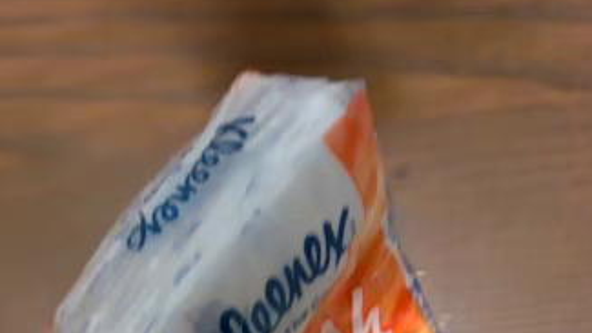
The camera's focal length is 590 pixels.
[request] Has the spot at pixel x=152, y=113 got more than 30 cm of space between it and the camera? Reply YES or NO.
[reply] NO
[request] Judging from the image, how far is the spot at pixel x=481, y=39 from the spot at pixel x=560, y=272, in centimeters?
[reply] Around 7.9 cm
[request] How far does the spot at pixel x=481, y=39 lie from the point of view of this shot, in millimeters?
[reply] Around 196 mm
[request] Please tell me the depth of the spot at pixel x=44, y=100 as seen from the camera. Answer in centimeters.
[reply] Around 19.6 cm
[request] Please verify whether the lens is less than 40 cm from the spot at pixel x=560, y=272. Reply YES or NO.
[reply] YES
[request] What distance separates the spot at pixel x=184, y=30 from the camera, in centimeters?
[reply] Around 19.5 cm
